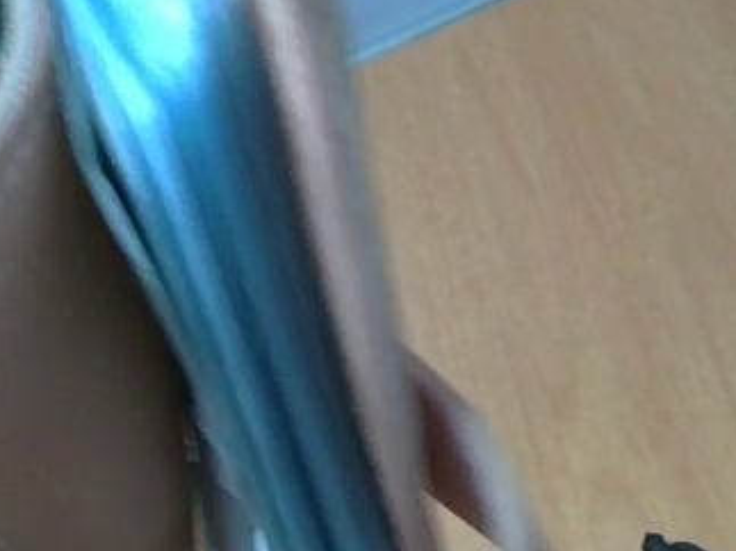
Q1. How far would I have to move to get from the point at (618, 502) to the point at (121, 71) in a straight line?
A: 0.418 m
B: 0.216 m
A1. A

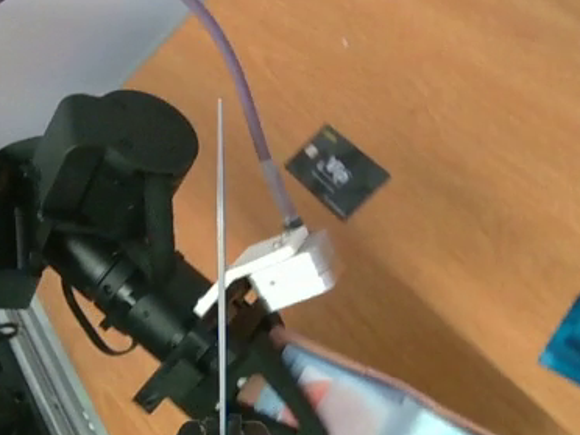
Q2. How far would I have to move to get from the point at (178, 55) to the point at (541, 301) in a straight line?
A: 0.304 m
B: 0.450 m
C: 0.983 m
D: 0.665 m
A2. B

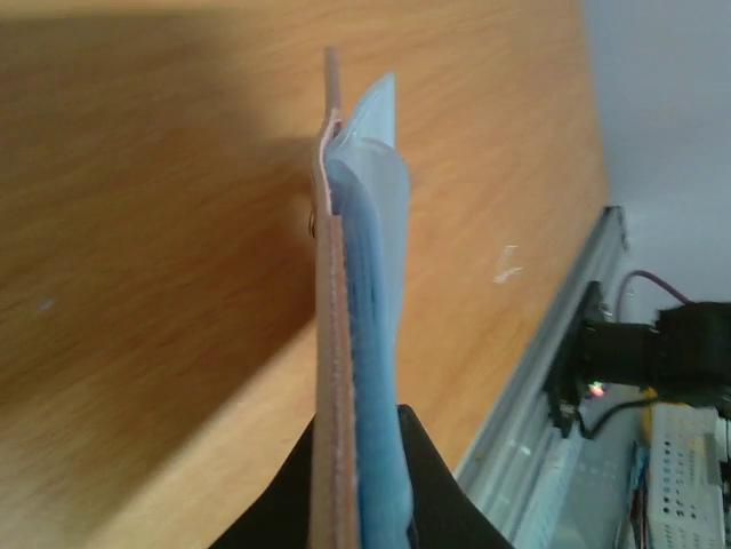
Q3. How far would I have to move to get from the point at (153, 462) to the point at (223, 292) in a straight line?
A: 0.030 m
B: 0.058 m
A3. B

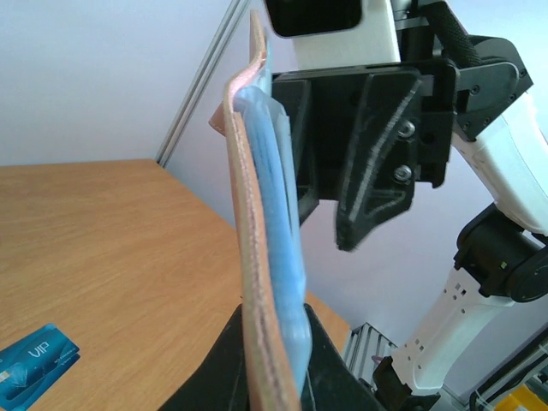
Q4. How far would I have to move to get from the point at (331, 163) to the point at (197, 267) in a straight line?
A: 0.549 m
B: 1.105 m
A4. A

